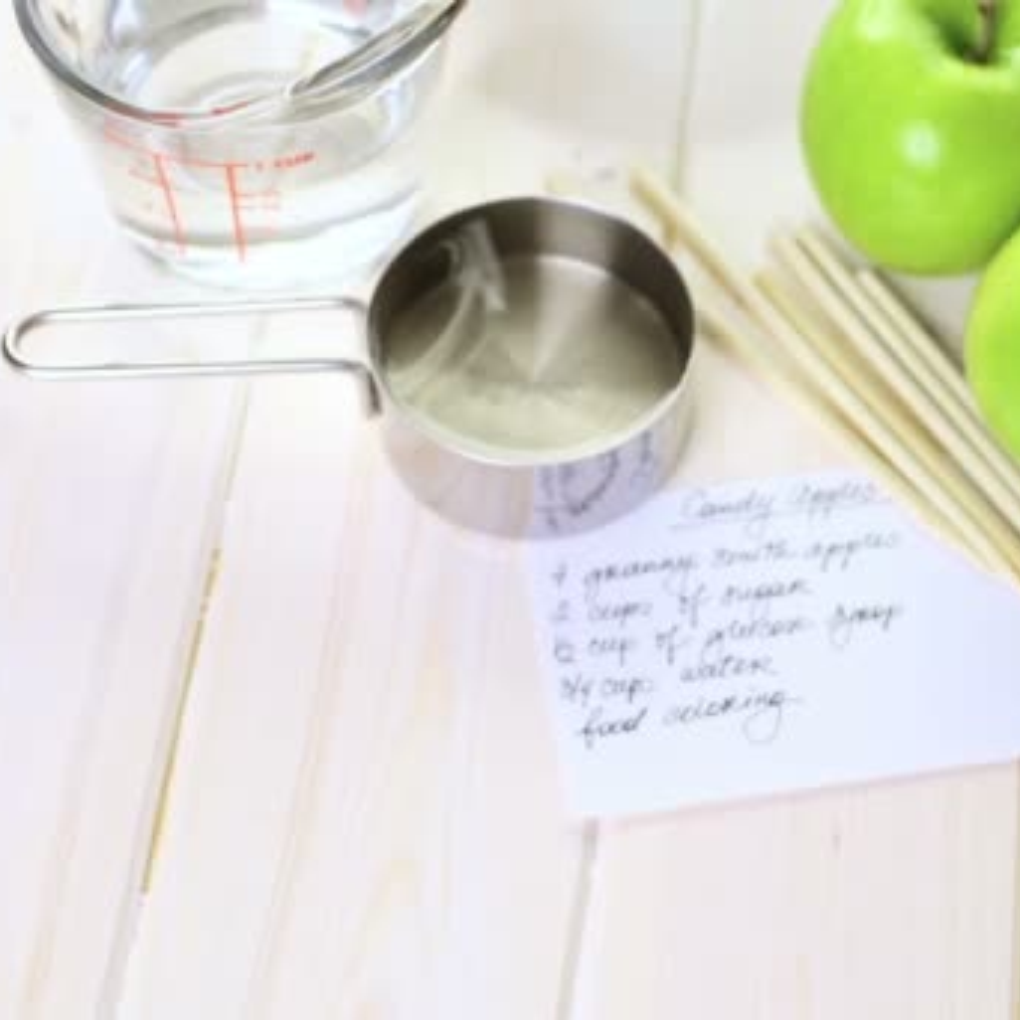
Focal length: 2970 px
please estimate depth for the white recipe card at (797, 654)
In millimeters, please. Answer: roughly 700 millimeters
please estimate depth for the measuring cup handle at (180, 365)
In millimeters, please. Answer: roughly 700 millimeters
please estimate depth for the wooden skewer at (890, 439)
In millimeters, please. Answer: roughly 722 millimeters
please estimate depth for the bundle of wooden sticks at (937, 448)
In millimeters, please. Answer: roughly 726 millimeters
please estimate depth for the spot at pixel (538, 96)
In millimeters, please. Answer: roughly 786 millimeters
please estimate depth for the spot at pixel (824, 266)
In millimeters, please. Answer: roughly 744 millimeters
